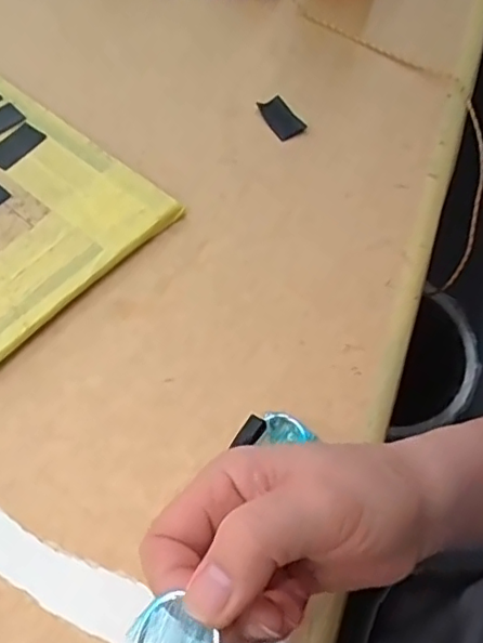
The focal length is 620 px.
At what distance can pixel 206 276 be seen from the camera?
412mm

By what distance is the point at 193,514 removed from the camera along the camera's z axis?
0.812 ft

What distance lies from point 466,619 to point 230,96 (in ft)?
1.310

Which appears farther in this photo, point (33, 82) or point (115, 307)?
point (33, 82)

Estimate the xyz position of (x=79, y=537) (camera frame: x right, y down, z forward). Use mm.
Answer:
(-83, 111, 325)

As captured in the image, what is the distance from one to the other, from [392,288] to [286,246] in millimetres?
76

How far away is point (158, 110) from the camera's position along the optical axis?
0.495 meters

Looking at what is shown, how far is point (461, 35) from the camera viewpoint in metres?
0.608

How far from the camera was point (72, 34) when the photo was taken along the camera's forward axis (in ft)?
1.739

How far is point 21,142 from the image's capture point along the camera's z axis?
0.453 meters

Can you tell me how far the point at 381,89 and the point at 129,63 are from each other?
0.696 ft

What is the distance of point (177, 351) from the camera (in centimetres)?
38.2

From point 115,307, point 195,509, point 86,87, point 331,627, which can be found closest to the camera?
point 195,509

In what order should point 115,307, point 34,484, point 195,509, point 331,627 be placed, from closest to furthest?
1. point 195,509
2. point 331,627
3. point 34,484
4. point 115,307

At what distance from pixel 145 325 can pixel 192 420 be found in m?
0.070

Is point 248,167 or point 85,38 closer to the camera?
point 248,167

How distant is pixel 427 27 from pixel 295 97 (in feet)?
0.798

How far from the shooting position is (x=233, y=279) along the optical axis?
1.351 ft

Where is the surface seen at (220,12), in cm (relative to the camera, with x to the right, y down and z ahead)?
(-1.9, -27.3, 53.9)

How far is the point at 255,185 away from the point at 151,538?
10.99 inches

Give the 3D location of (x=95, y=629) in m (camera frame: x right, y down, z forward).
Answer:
(-0.070, 0.147, 0.304)

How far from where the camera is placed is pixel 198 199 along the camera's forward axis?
441 millimetres

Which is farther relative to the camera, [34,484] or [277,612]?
[34,484]
